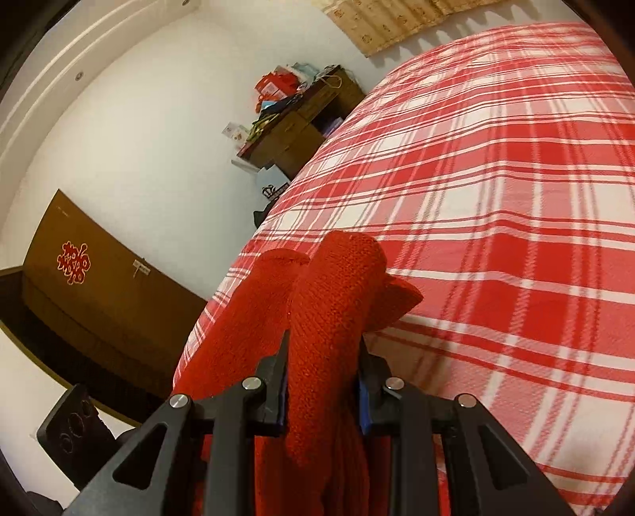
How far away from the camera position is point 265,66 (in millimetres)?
1830

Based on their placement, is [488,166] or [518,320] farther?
[488,166]

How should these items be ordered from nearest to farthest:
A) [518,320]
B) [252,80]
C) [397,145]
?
[518,320] → [397,145] → [252,80]

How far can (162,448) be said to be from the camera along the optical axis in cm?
4.4

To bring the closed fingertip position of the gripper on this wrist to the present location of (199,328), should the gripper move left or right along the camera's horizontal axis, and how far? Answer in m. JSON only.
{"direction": "left", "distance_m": 0.298}

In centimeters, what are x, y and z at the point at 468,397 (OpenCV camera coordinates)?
(4.9, 4.1, 6.4)

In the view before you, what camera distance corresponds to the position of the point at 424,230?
0.214 m

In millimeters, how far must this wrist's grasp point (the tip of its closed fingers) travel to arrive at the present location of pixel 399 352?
72

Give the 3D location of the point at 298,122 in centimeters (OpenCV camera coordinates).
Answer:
(-16.7, -114.7, 159.3)

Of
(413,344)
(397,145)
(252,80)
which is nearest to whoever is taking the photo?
(413,344)

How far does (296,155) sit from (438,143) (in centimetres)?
158.4

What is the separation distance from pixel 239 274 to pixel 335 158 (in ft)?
1.087

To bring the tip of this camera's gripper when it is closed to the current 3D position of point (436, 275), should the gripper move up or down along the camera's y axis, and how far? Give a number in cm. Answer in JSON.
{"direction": "up", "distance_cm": 3.6}

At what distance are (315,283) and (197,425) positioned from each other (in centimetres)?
7.3

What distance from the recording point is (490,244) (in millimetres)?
153

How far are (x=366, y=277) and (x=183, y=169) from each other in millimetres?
2160

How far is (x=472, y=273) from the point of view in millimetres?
155

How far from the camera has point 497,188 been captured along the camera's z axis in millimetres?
167

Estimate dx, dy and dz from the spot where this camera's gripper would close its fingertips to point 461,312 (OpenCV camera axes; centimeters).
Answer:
(9.6, -1.0, 1.9)

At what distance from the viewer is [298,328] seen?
94 mm

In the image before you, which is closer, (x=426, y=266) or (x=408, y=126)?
(x=426, y=266)

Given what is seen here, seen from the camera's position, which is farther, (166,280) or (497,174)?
(166,280)

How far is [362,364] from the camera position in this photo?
0.288 feet

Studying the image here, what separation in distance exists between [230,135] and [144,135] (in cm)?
80.5

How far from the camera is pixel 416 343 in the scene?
16.2 cm

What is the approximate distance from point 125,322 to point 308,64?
2.862 m

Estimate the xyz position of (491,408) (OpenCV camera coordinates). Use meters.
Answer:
(0.098, 0.076, 0.098)
